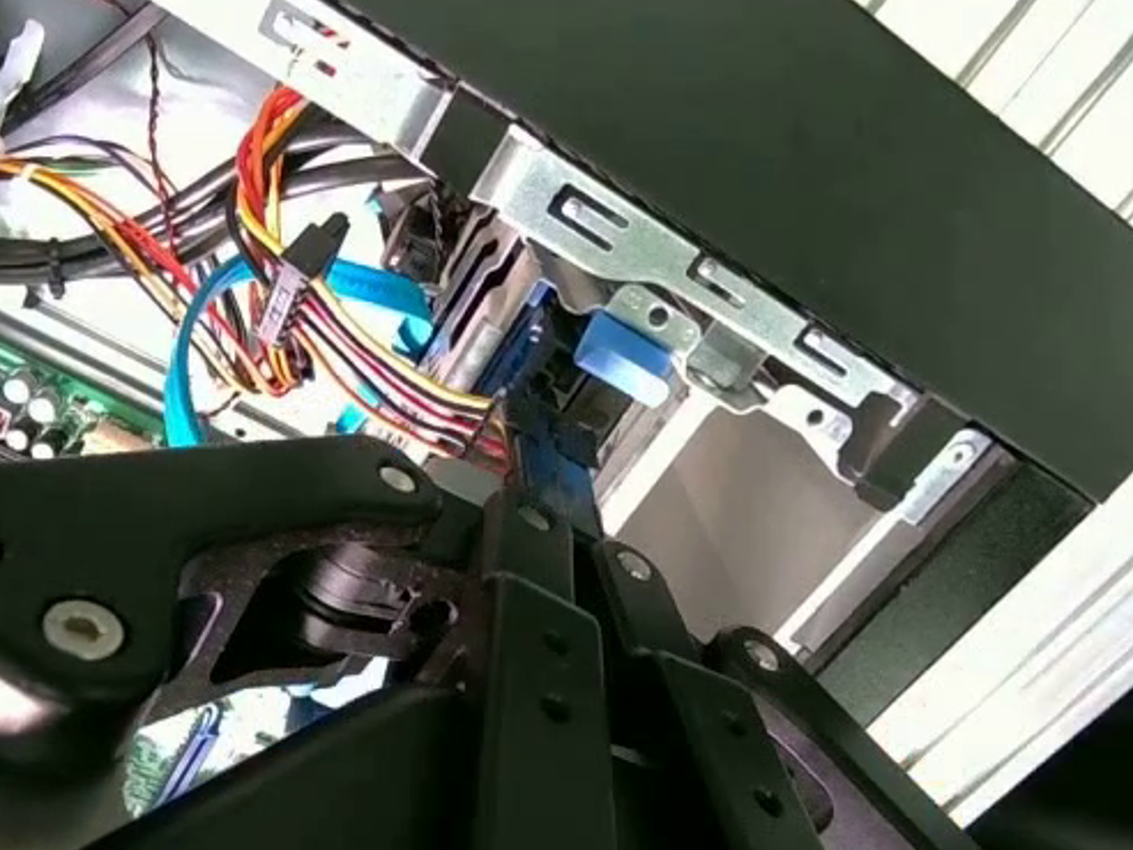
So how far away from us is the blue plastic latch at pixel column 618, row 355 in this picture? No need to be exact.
15 centimeters
